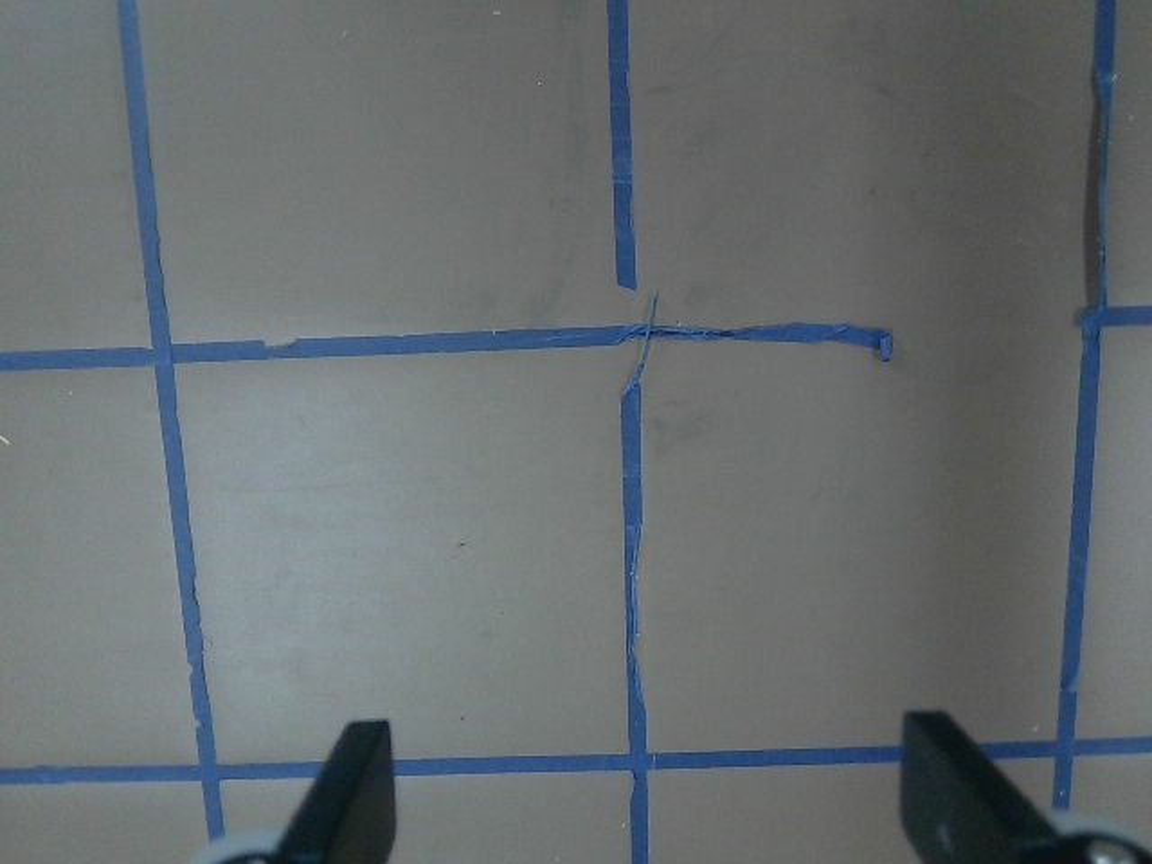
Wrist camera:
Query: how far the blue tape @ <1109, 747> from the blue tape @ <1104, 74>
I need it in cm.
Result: 35.9
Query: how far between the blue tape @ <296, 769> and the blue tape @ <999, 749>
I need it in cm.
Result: 39.7
